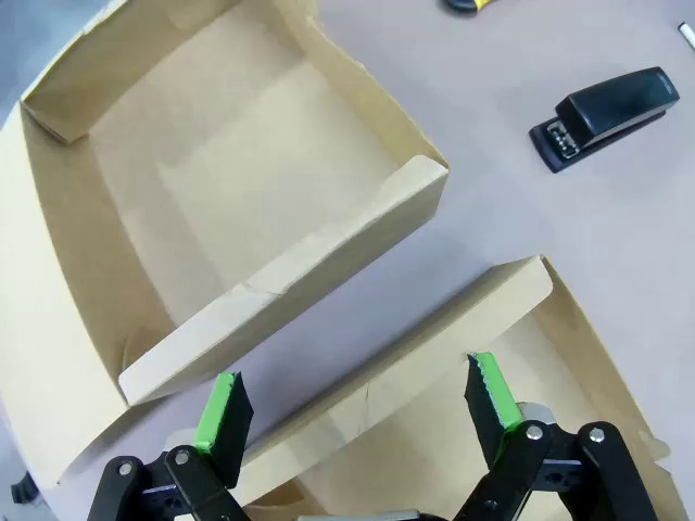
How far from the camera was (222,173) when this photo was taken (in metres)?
0.253

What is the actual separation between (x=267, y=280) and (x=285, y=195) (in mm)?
103

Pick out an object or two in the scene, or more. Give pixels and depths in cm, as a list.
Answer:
- black stapler [604,103]: 17.9 cm
- smaller cardboard box [217,164]: 25.5 cm

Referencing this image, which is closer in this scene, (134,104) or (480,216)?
(480,216)

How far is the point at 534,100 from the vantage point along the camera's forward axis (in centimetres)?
23.2

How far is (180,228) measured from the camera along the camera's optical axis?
255mm

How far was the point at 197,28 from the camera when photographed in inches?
10.32

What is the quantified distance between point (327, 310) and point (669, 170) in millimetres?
269

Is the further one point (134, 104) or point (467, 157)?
point (134, 104)

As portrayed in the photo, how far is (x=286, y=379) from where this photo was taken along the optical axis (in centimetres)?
24.1

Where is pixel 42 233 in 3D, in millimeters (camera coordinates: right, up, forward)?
(-178, 19, 181)

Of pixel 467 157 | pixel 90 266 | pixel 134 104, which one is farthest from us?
pixel 134 104

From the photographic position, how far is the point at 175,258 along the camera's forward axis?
0.254 metres

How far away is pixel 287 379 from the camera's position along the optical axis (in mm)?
241

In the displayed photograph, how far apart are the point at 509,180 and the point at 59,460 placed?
330mm

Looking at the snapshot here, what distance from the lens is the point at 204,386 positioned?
24.8 centimetres

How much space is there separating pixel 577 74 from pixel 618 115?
7.2 centimetres

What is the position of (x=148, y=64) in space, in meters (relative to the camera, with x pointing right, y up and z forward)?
(-0.162, 0.165, 0.263)
